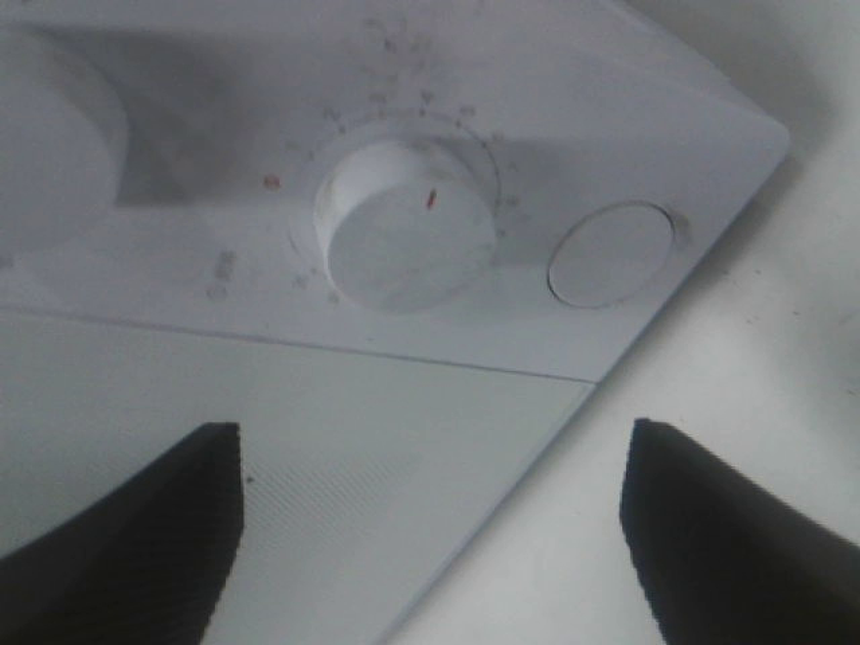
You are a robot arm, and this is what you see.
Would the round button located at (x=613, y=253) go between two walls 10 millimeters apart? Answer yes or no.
No.
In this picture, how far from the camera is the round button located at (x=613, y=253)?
Maybe 18 centimeters.
